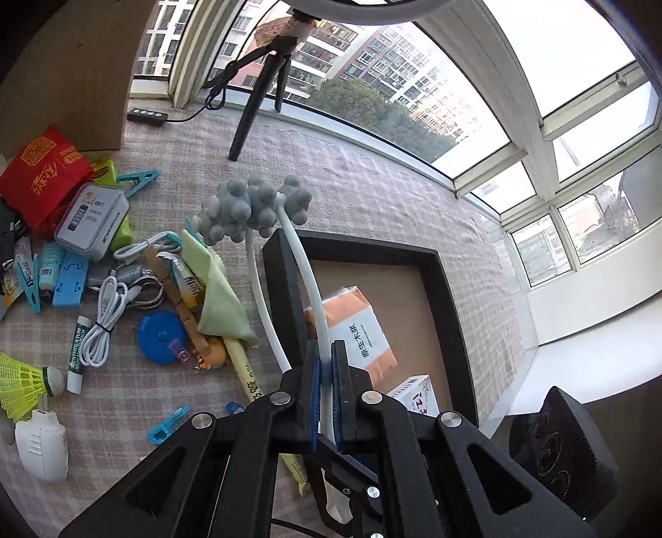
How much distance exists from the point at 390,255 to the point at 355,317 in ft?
0.515

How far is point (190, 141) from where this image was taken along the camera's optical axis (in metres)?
0.281

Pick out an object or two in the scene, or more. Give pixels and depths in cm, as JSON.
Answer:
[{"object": "green cloth", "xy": [219, 290], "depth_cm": 19.5}, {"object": "tripod", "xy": [257, 95], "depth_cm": 25.3}, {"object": "black tray", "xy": [439, 292], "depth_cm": 43.0}]

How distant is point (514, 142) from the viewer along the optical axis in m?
0.566

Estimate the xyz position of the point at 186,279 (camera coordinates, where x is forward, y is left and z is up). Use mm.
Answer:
(187, 116, 1)

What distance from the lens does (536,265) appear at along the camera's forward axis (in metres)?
1.125

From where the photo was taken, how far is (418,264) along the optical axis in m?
0.461

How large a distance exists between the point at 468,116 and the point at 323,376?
2.387 ft

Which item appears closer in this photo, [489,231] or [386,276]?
[386,276]

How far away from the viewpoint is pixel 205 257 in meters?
0.193

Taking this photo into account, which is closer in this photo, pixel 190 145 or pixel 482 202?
pixel 190 145

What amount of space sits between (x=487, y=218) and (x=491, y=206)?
0.472 feet

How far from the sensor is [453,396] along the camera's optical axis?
0.392 meters

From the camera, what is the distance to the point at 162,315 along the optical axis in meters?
0.192

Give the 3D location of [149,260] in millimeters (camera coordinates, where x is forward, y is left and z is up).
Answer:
(186, 158, 18)

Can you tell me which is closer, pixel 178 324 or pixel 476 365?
pixel 178 324

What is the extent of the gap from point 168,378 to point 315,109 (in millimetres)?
518

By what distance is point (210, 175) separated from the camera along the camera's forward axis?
28.5 centimetres
